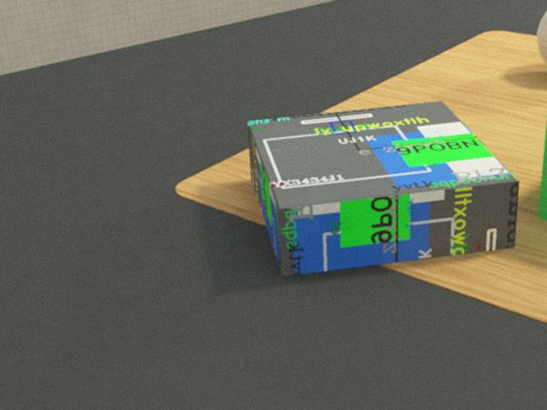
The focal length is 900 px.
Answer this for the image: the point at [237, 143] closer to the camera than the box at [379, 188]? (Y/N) N
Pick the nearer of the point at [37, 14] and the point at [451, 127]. point at [451, 127]
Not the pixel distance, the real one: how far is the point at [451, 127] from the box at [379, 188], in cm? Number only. 9.4
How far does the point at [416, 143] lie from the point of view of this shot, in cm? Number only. 52.1
